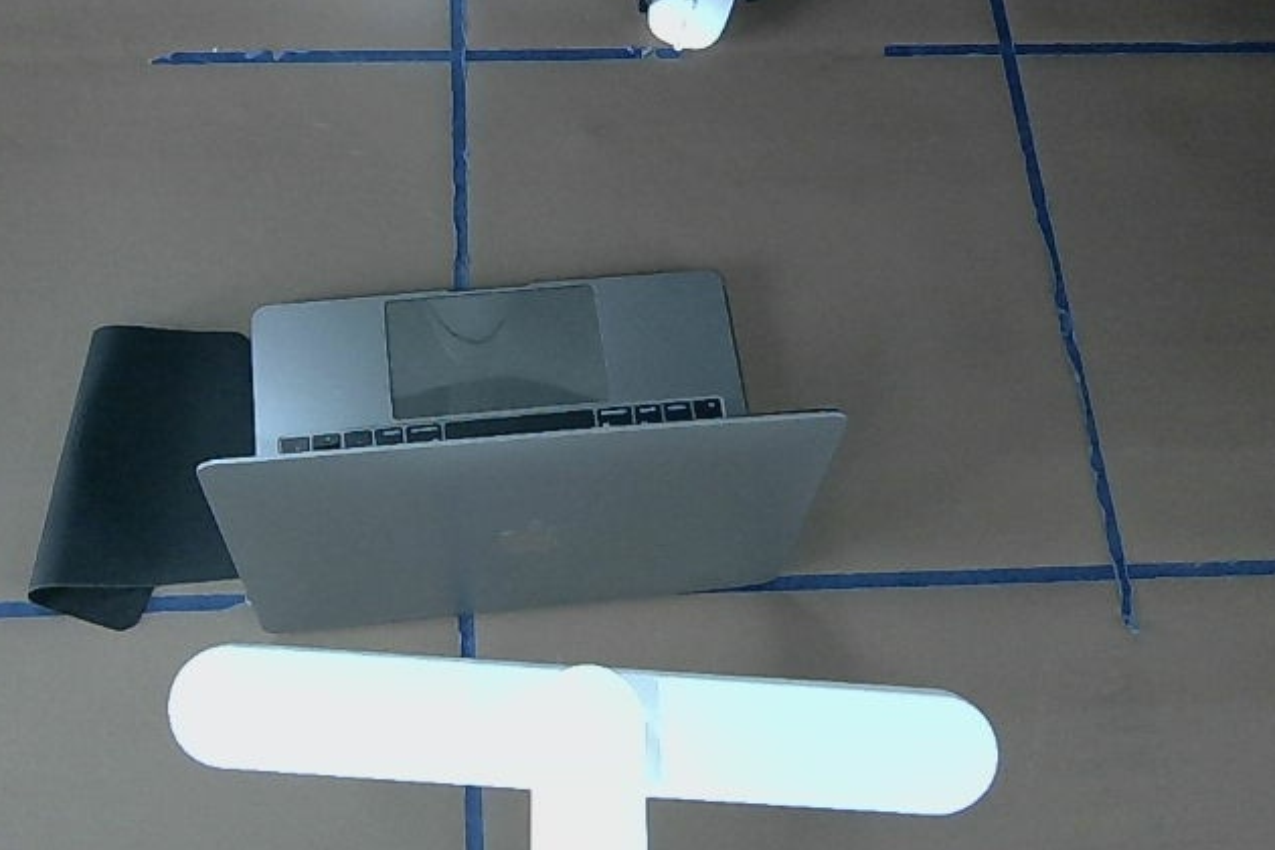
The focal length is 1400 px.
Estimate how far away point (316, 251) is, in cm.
92.5
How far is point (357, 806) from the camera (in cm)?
78.1
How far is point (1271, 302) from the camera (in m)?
0.94
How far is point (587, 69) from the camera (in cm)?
100.1
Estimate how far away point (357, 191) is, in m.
0.95
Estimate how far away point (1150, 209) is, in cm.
97.0
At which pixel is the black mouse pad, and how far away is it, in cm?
(130, 515), 83.9 cm
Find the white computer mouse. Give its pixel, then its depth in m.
(693, 19), 0.995 m
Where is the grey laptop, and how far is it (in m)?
(423, 460), 0.651 m
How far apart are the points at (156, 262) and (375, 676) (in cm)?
53.1
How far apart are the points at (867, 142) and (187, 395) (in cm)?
49.4
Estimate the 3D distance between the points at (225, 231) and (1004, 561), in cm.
54.4
